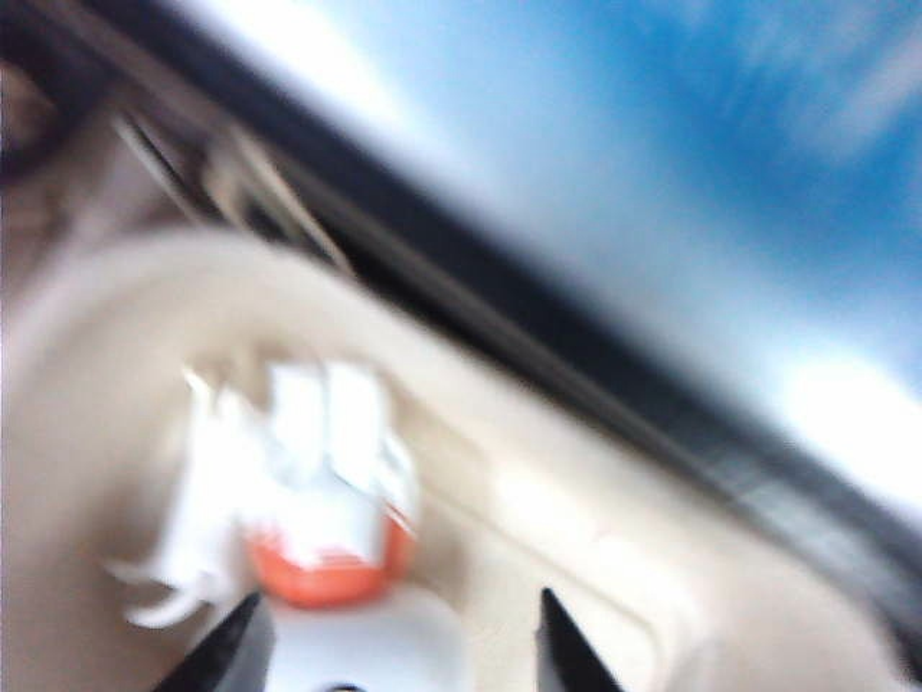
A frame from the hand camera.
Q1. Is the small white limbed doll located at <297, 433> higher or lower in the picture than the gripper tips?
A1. higher

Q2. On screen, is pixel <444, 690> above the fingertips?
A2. no

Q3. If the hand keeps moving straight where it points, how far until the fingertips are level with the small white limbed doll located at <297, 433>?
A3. approx. 2.1 inches

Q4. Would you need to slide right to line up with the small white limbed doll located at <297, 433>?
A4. no

